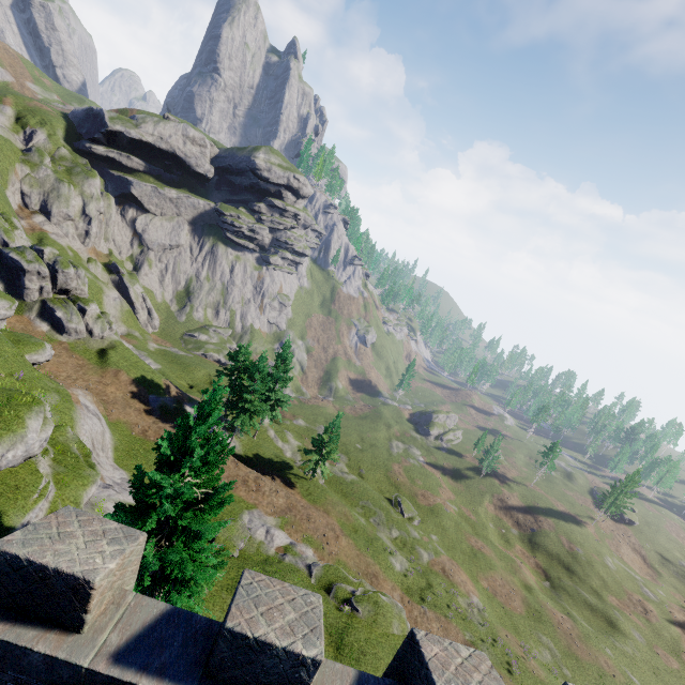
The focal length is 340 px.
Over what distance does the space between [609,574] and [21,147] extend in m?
124

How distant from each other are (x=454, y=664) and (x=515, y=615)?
50.7 meters

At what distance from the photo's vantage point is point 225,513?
30562 millimetres

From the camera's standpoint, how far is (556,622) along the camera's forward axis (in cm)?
4378

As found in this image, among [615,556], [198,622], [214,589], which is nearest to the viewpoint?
[198,622]

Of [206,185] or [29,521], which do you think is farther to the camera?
[206,185]

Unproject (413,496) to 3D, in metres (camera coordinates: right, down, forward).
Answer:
(12.03, 25.97, 57.91)

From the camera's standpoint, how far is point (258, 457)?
144ft

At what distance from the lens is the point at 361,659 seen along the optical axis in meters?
21.5

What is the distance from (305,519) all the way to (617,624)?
49302 mm

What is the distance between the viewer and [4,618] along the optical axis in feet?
14.2

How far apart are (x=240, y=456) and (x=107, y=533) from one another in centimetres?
4031

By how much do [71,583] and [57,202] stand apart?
237 ft

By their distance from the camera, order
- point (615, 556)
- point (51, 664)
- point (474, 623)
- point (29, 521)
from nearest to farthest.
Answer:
point (51, 664) < point (29, 521) < point (474, 623) < point (615, 556)

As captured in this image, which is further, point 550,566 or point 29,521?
point 550,566

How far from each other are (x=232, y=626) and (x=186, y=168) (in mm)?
85026

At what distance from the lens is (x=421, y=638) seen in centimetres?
552

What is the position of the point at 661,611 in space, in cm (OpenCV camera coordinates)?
(5066, 4269, 5431)

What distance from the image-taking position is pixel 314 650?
439cm

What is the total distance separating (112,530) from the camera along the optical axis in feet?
17.2

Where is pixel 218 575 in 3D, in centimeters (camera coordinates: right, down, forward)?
(-656, 1235, 1817)

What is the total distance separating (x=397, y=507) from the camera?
1978 inches

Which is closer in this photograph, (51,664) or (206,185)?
(51,664)
